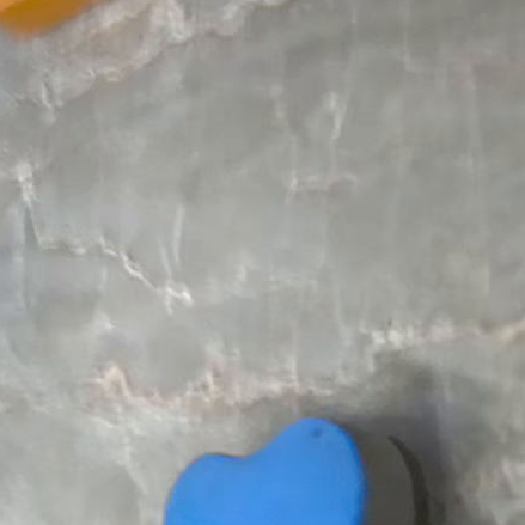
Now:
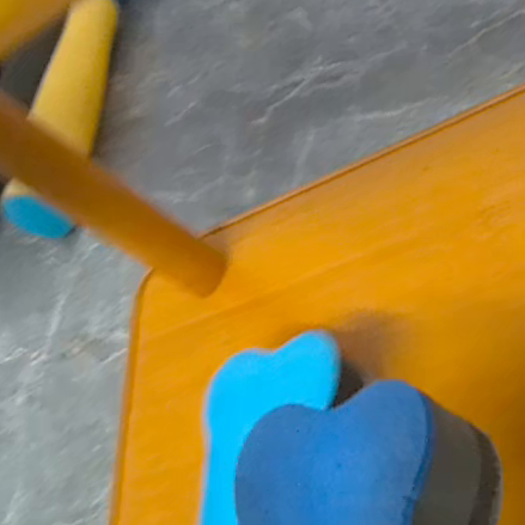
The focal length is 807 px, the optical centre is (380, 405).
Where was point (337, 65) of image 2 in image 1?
out of view
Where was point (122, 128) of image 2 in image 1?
out of view
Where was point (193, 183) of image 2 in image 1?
out of view
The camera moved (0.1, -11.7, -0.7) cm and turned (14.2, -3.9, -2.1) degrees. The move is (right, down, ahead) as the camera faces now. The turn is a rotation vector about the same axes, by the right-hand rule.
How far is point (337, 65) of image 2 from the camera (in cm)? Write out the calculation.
In image 1: out of view, so can't triangulate
Depth by eye ≈ 25.6 cm
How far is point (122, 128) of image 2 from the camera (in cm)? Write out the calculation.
In image 1: out of view, so can't triangulate
Depth by eye ≈ 31.4 cm
